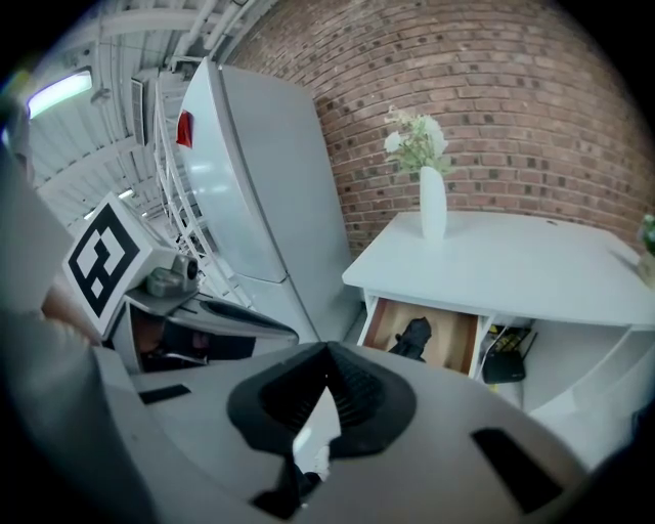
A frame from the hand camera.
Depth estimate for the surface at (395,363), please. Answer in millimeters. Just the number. 70
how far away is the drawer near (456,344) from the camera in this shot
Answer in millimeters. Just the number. 337
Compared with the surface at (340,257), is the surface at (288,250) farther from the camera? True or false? false
